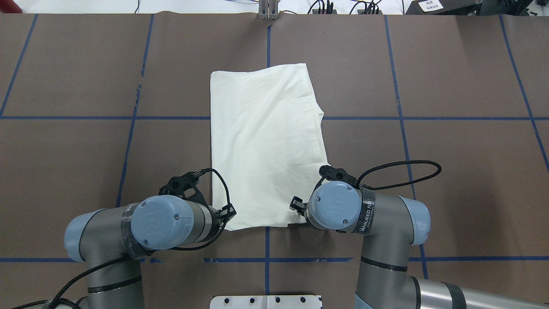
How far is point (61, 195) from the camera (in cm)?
81.2
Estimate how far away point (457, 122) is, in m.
0.901
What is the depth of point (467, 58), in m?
0.985
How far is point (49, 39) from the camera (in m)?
0.991
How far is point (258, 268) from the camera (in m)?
0.751
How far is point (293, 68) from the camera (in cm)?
94.8
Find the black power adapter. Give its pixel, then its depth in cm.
(414, 7), 112.8 cm
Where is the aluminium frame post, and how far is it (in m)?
(268, 10), 0.993 m
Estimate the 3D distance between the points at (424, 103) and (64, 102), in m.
1.099
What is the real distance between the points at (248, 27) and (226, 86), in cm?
25.2
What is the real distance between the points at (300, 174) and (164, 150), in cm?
39.2
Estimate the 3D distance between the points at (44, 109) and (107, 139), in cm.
22.7
